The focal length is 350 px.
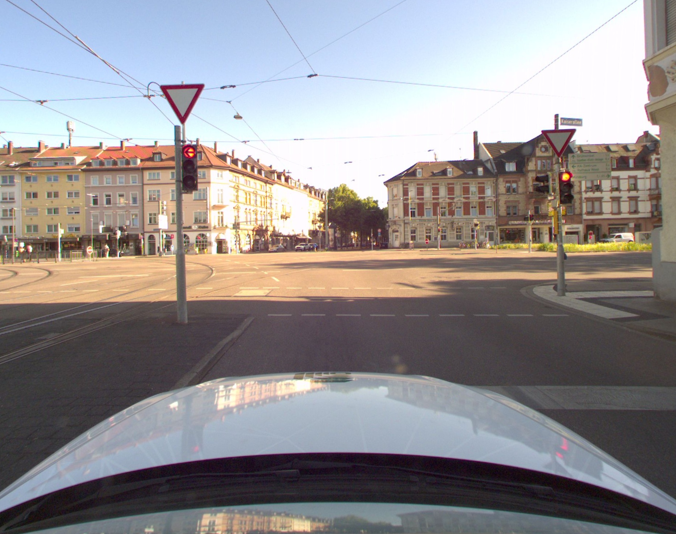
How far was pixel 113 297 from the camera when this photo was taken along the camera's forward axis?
9170 mm

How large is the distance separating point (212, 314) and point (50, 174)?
223 ft

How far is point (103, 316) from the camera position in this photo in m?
6.89

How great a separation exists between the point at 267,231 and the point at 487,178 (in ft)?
139

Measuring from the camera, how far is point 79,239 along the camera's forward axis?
181ft

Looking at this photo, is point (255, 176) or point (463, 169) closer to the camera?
point (463, 169)

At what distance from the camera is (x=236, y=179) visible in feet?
199

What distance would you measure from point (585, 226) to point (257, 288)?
2545 inches

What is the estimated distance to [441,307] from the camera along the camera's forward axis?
7953 mm

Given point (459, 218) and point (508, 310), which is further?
point (459, 218)

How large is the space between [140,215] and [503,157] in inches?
2407

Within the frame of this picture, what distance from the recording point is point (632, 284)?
35.1 feet

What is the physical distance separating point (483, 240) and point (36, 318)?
59.7 m

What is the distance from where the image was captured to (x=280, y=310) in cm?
752

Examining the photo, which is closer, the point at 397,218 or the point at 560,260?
the point at 560,260

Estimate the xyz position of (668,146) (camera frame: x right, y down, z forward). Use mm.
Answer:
(6884, -2515, 7629)

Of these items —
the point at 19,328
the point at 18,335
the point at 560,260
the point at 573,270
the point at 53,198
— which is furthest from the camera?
the point at 53,198

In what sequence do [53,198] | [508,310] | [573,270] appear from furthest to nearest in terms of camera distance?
[53,198], [573,270], [508,310]

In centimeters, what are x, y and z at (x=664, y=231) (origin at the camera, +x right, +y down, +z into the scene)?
(693, -78, 791)

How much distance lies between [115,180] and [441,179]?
53.6m

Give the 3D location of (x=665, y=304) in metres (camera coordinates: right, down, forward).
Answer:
(6.63, 0.72, 7.68)

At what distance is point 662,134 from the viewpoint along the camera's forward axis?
770 centimetres

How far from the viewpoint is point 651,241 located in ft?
26.7
